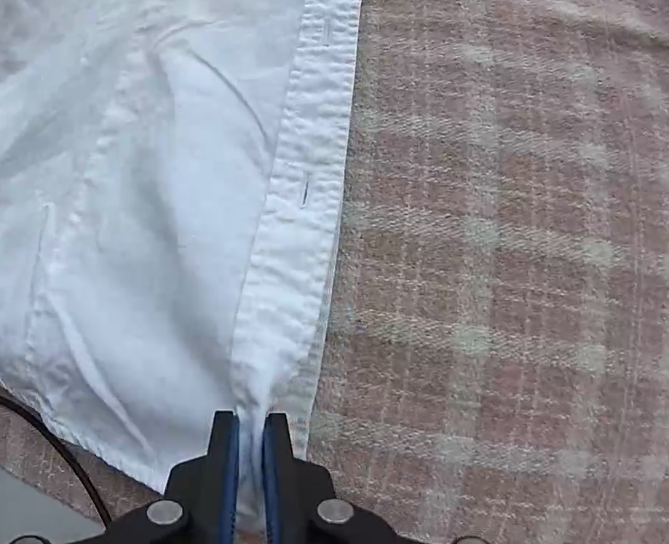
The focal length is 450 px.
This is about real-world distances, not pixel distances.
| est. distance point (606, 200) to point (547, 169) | 2 centimetres |
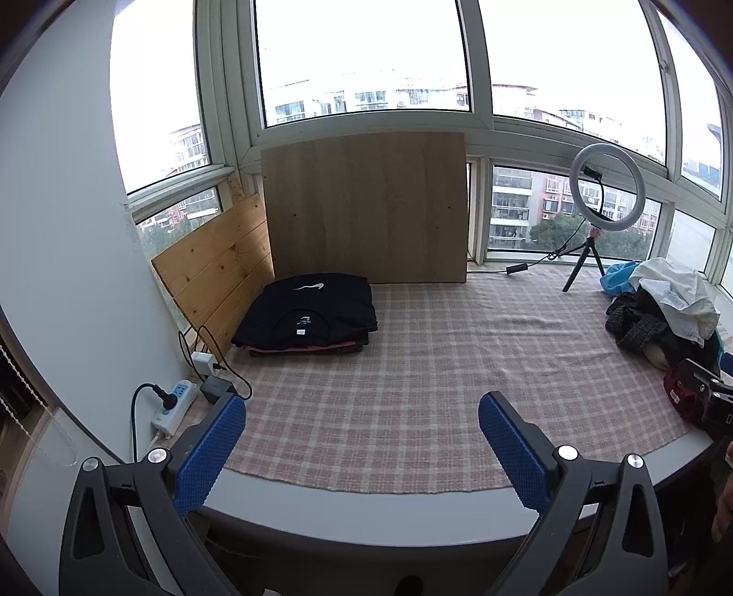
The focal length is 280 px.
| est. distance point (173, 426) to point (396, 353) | 44 centimetres |
